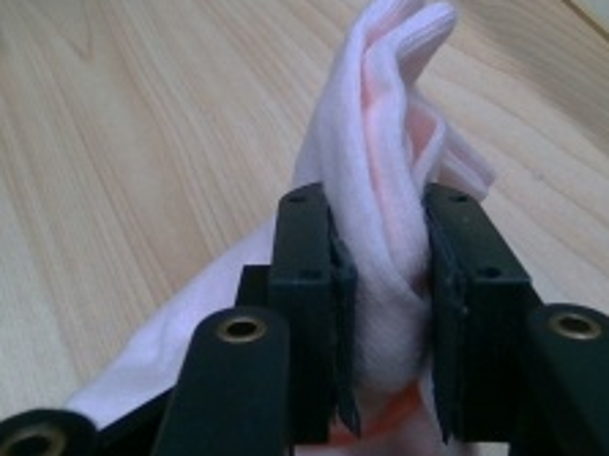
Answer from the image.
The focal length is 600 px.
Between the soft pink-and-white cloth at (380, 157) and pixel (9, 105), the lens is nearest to the soft pink-and-white cloth at (380, 157).
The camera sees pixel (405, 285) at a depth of 0.085 m.
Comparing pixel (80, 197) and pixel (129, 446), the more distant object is pixel (80, 197).
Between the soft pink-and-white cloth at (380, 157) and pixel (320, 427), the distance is 0.040 m.
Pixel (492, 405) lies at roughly 0.074 m from the camera.
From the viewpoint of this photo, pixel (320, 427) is 0.075 m away.
